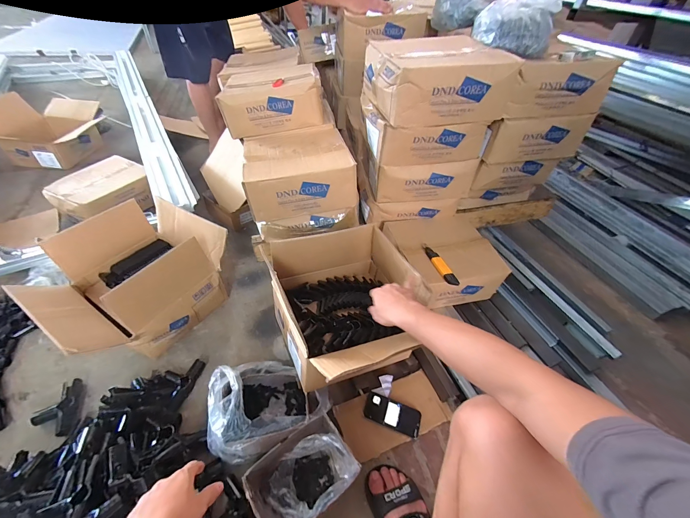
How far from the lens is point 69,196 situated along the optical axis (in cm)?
115.8

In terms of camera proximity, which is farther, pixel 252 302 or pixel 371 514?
pixel 252 302

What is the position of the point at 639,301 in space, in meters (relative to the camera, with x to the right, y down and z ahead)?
(1.094, 0.157, 1.096)

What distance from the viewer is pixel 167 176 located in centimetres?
118.8

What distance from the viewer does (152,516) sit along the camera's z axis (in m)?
0.32

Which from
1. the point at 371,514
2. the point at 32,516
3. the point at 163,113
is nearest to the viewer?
the point at 32,516

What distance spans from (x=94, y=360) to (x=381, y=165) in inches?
38.62

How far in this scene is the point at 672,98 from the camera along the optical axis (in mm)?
1805

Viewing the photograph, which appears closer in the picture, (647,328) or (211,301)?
(211,301)

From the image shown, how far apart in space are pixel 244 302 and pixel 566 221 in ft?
4.89

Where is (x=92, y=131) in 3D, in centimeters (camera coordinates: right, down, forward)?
(-144.9, -73.3, 169.4)

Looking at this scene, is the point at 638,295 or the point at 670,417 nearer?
the point at 670,417

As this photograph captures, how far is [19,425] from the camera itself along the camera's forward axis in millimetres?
722

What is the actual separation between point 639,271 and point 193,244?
64.87 inches

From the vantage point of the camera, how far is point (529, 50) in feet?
2.80

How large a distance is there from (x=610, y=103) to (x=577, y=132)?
1672 millimetres

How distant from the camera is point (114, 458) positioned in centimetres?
55.3

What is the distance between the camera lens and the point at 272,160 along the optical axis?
2.919ft

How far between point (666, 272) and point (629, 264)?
0.13 metres

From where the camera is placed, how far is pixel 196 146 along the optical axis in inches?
69.38

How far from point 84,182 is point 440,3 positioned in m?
1.57

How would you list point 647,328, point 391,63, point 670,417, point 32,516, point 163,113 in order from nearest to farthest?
point 32,516
point 391,63
point 670,417
point 647,328
point 163,113

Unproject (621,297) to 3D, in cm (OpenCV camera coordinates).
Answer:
(105.0, 14.6, 112.0)
